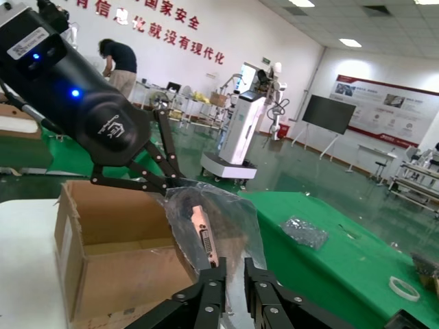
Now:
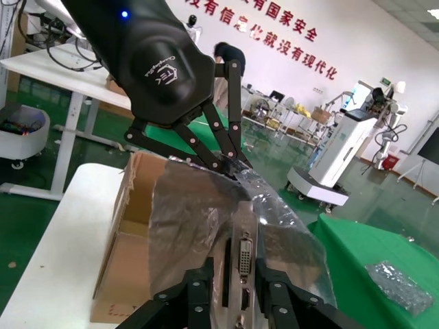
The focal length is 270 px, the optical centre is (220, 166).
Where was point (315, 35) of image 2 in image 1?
[197, 23]
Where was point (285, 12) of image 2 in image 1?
[163, 2]
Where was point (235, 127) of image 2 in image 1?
[172, 157]
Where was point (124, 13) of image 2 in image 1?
[75, 92]
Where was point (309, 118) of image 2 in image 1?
[208, 104]
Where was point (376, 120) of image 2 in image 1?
[265, 99]
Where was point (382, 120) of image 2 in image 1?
[269, 98]
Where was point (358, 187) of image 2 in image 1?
[262, 158]
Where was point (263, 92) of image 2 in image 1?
[159, 85]
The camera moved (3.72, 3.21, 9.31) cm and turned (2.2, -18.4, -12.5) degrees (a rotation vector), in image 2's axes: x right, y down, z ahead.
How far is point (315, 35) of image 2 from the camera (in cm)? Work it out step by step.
In image 1: (197, 23)
Lens distortion: small
With the camera's turn undone = (197, 23) rotated by (-2.2, 18.4, 12.5) degrees = (316, 38)
Disparity in y = 38 - 35 = 3 px, too small to triangulate
Depth by eye ≈ 553.7 cm
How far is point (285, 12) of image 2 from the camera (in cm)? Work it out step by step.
In image 1: (163, 2)
Lens distortion: small
With the camera's turn undone = (163, 2) rotated by (-2.2, 18.4, 12.5) degrees = (285, 16)
Disparity in y = 16 - 12 = 4 px, too small to triangulate
Depth by eye ≈ 534.1 cm
